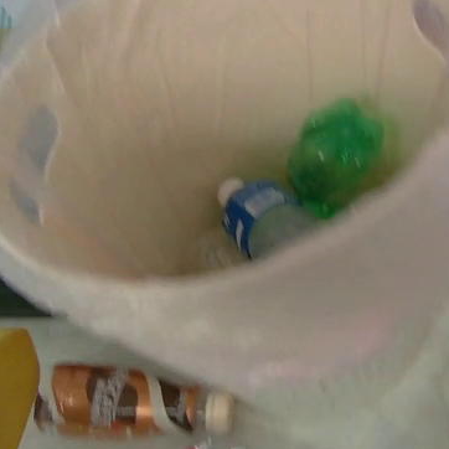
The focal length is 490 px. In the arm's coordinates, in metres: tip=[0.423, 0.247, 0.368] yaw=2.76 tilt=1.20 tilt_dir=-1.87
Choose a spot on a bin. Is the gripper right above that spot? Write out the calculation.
Bin: pixel (251, 328)
Spot straight below the gripper: below the image
Offset right in the image ≈ -0.021 m
Offset up in the image ≈ 0.035 m
Image right, in the arm's axes = (cos(yaw), sin(yaw)) = (cos(2.76), sin(2.76)) = (-0.928, 0.372)
Image up, in the arm's axes = (-sin(yaw), cos(yaw)) = (-0.372, -0.928)
Move = offset right × image right + offset up × image up = -0.021 × (-0.928, 0.372) + 0.035 × (-0.372, -0.928) = (0.006, -0.040) m
Goal = tip + move = (0.423, 0.247) + (0.006, -0.040) = (0.429, 0.207) m
Distance to move = √(0.006² + (-0.040)²) = 0.040 m
Lined up (within 0.02 m)? 0.040 ≥ 0.02, so no
